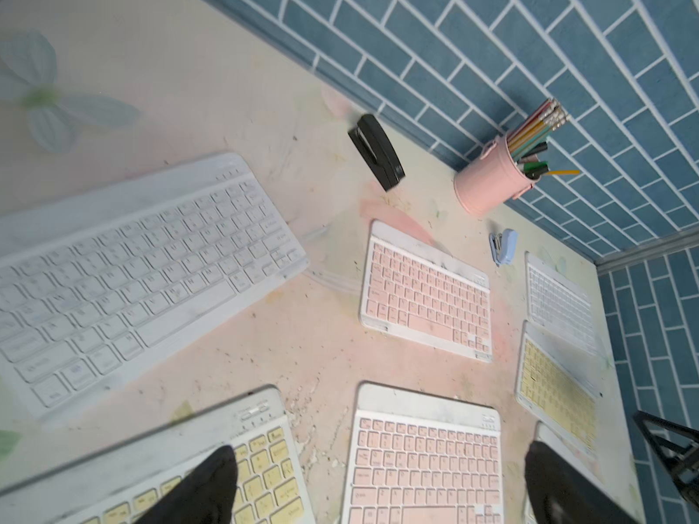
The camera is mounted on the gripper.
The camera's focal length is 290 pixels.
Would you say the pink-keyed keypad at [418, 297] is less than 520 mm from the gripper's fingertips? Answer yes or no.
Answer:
Yes
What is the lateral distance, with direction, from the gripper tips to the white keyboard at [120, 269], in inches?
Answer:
My estimate is 8.8 in to the left.
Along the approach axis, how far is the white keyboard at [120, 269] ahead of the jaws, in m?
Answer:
About 0.166 m, forward only.
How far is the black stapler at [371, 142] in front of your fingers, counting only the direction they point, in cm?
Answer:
About 39.6 cm along the axis.
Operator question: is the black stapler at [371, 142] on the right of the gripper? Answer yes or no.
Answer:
No
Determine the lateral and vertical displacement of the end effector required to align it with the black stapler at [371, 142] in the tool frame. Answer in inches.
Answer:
To line the gripper up with the black stapler at [371, 142] in its own frame, it should move 0.6 in to the left and 2.4 in up.
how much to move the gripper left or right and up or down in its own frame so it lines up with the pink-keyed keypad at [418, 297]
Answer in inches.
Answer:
It's 2.0 in to the right and 4.8 in down.
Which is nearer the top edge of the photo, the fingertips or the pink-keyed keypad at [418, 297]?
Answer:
The pink-keyed keypad at [418, 297] is closer to the top edge than the fingertips.
